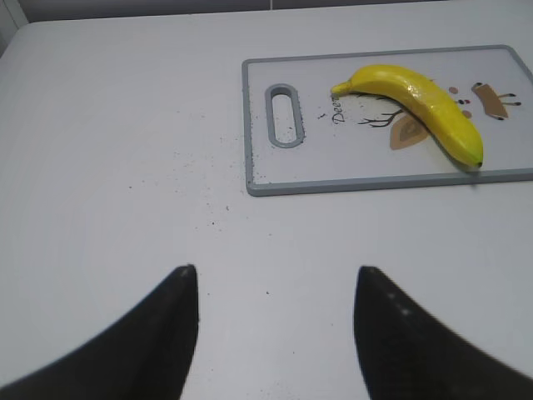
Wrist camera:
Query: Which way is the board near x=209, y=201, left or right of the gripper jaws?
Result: Going by the photo, left.
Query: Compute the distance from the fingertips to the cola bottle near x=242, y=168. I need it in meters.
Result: The camera can't see the cola bottle from here.
